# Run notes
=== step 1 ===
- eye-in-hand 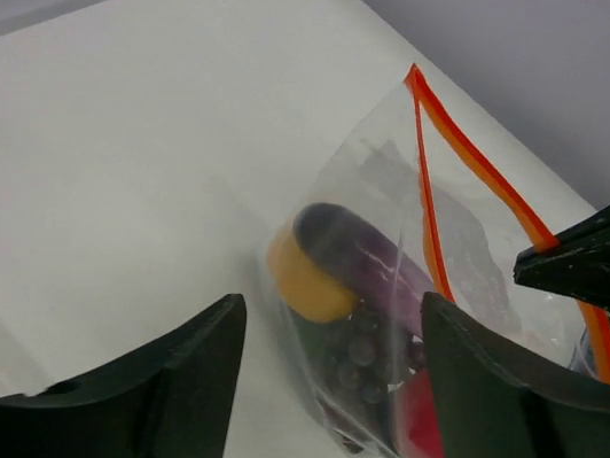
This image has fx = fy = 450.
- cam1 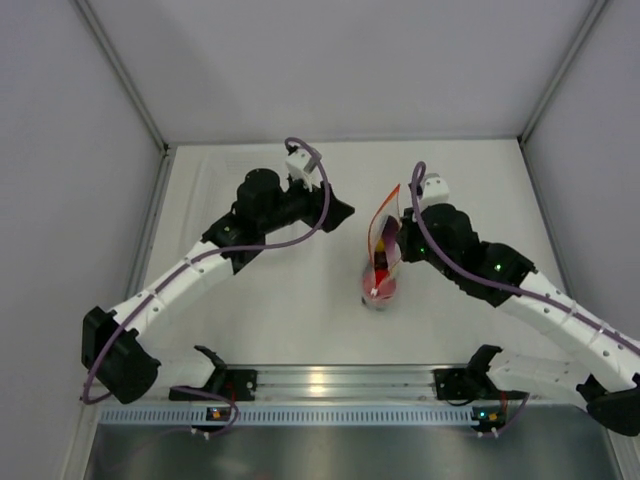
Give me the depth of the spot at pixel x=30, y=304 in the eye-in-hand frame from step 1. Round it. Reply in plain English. The camera is 38 centimetres from the spot at pixel x=30, y=304 in the eye-in-hand frame from step 1.
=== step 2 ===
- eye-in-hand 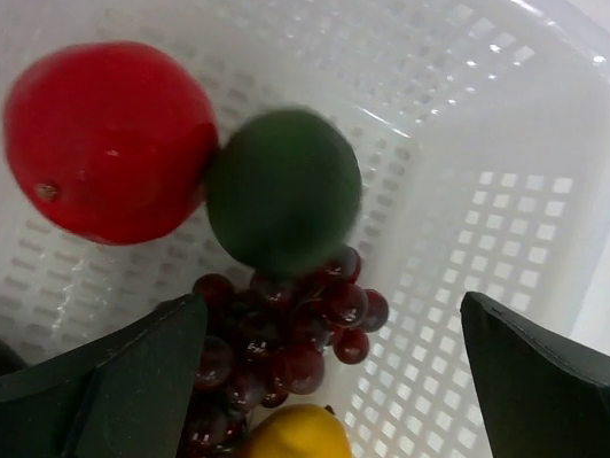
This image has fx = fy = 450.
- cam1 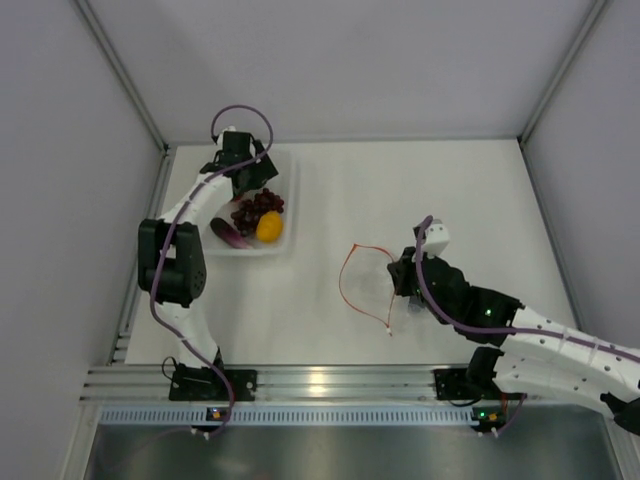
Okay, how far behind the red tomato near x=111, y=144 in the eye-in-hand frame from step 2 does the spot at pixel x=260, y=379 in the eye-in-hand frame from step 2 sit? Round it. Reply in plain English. The gap is 3 centimetres.
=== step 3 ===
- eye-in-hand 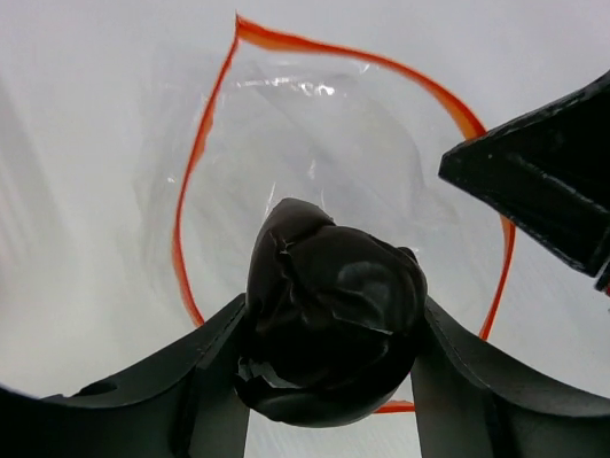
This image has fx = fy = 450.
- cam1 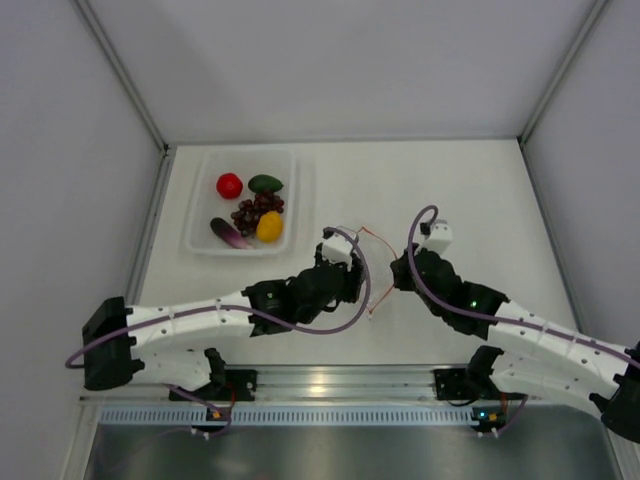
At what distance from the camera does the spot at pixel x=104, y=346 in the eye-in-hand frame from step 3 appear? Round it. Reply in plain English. 31 centimetres.
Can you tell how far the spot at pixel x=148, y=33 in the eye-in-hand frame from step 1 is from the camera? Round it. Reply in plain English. Around 55 centimetres.
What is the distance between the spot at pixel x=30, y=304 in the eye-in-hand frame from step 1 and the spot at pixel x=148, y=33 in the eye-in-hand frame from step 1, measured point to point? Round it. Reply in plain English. About 35 centimetres apart.
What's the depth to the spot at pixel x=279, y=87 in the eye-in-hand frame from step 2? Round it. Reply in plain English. 23 centimetres, roughly.
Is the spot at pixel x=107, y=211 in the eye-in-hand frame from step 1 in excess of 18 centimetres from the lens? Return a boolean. True
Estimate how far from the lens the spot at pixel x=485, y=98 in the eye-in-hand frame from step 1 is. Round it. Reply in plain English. The depth is 71 centimetres.
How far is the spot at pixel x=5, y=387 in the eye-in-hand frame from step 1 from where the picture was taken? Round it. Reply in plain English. About 35 centimetres.
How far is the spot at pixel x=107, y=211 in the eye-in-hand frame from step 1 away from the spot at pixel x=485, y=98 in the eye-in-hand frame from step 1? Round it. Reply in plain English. My estimate is 58 centimetres.
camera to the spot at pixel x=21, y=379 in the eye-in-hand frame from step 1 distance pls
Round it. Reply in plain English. The depth is 35 centimetres.
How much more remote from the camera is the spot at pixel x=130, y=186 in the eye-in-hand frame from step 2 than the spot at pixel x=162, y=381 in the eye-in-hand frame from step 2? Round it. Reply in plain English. Just about 4 centimetres.
